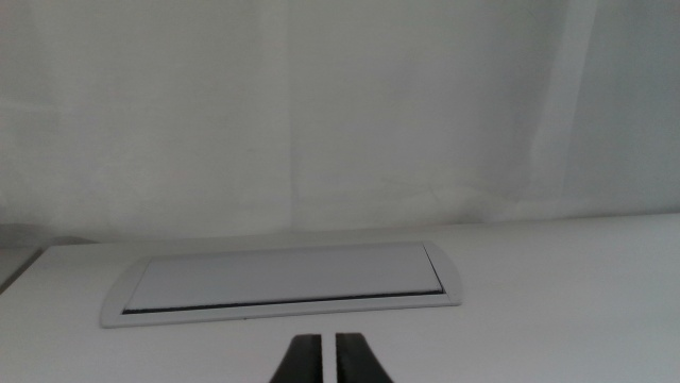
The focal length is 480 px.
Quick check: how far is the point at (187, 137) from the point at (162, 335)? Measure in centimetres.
approx. 21.4 cm

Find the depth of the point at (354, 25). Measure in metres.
approx. 0.469 m

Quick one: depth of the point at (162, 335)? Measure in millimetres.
approx. 398 mm

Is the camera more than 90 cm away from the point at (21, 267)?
no

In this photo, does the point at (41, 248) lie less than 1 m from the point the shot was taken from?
yes

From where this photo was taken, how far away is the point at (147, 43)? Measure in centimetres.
approx. 46.9 cm

